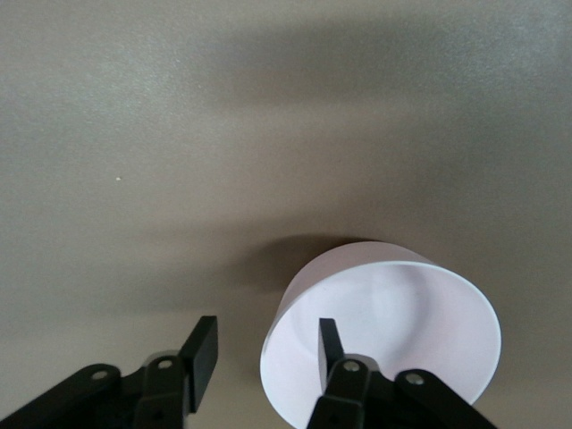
**Question:** How far is pixel x=400, y=404 away from the pink bowl at x=402, y=313?
a: 0.11 meters b: 0.68 meters c: 0.20 meters d: 0.37 meters
**Answer:** a

**Question:** How far is pixel x=265, y=380 away from pixel x=146, y=169?
a: 0.03 meters b: 0.12 meters c: 0.06 meters d: 0.23 meters
**Answer:** b

**Question:** How far is pixel x=463, y=66 away from pixel x=172, y=222?
a: 0.16 meters b: 0.08 meters c: 0.34 meters
**Answer:** a

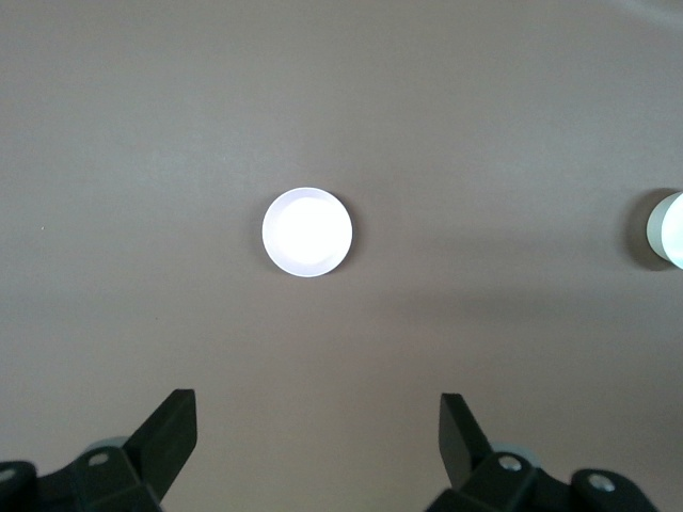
**Question:** How far is pixel x=226, y=165 away from pixel x=315, y=431?
a: 0.86 meters b: 0.60 meters c: 0.41 meters d: 0.29 meters
**Answer:** c

**Question:** How far is pixel x=315, y=223 away from pixel x=417, y=361?
a: 0.25 meters b: 0.50 meters
**Answer:** a

**Question:** How far is pixel x=506, y=269 away from pixel x=206, y=221?
a: 0.63 meters b: 0.91 meters c: 0.44 meters d: 0.30 meters
**Answer:** c

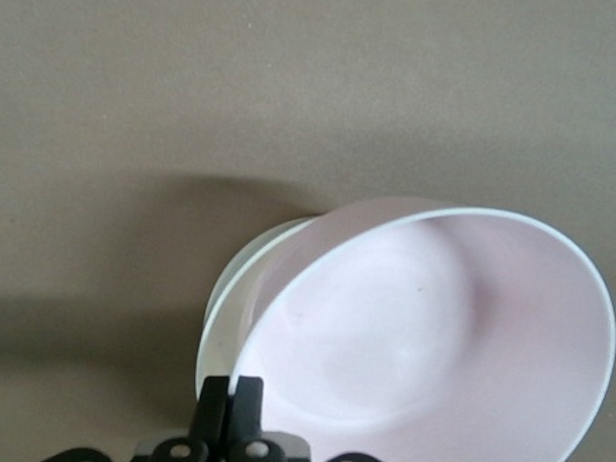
**Question:** How far is pixel x=49, y=340 away from pixel x=536, y=46?
a: 0.15 meters b: 0.25 meters
**Answer:** b

**Question:** How far is the white bowl at x=241, y=295 away from pixel x=524, y=0?
a: 0.10 meters b: 0.35 meters c: 0.18 meters d: 0.05 meters
**Answer:** c

**Question:** How far is pixel x=397, y=163 away from pixel x=39, y=301?
a: 0.32 meters b: 0.08 meters c: 0.16 meters
**Answer:** c

